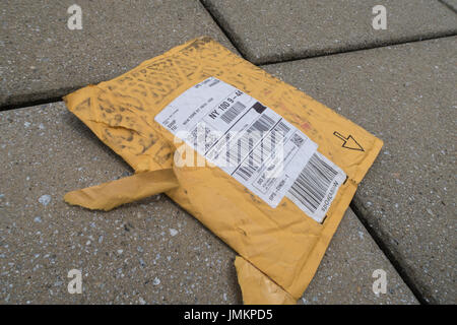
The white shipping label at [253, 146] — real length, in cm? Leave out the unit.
15.9
